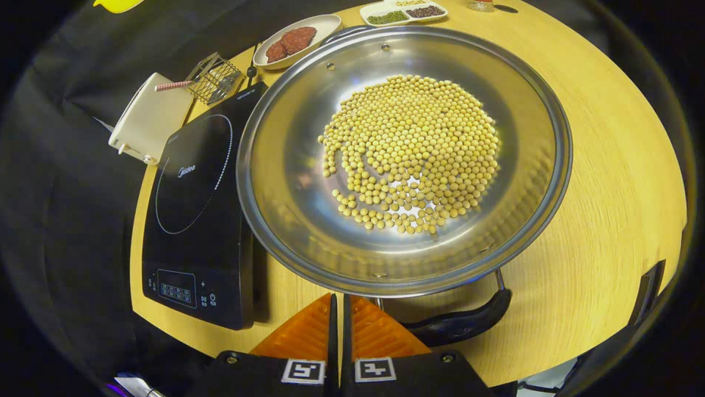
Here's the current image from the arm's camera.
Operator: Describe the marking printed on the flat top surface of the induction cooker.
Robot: It has a thin pale curved line of a circle with a brand name in light lettering.
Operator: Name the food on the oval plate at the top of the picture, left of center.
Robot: Reddish-brown meat-like patties
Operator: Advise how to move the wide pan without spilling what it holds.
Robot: Grip its handle and keep it level.
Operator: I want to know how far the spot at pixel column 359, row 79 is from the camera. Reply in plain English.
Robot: It's roughly 23.1 cm from the lens.
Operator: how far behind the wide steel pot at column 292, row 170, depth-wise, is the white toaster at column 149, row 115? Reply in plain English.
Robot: Estimated 12.8 cm.
